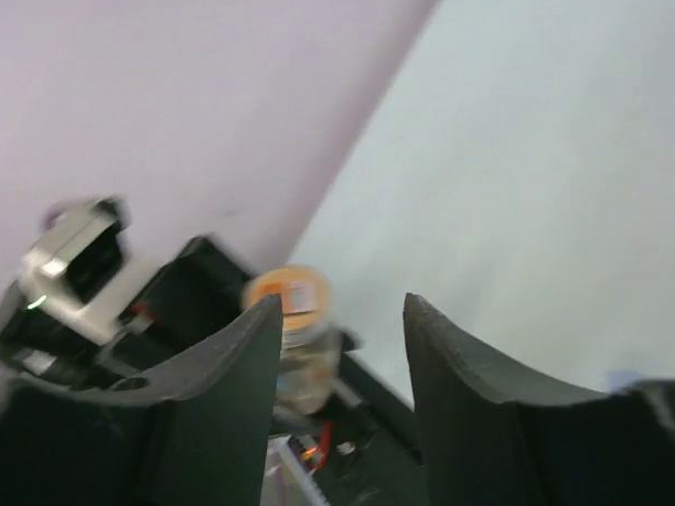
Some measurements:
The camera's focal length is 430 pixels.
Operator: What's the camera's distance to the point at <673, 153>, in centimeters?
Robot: 40.5 cm
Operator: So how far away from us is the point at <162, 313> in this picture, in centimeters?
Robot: 26.5 cm
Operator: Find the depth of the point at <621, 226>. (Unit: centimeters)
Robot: 41.2 cm
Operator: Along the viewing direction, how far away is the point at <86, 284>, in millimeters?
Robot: 250 mm
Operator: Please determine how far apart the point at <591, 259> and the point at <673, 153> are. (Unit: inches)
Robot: 4.9 in
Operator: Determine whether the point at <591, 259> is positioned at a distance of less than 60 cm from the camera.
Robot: yes
